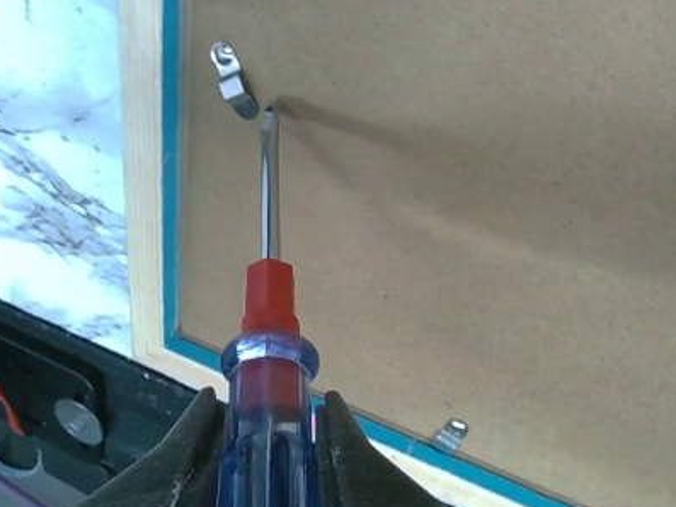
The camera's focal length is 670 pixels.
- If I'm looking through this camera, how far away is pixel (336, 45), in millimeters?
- Estimated at 183 millimeters.
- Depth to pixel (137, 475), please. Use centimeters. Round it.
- 9 centimeters or so.
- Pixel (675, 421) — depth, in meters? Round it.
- 0.20 meters or so.
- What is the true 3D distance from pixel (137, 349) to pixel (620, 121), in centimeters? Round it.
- My estimate is 22 centimeters.
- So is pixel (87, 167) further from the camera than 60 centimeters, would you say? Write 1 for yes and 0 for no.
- 0
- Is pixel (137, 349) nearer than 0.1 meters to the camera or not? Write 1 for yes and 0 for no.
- 0
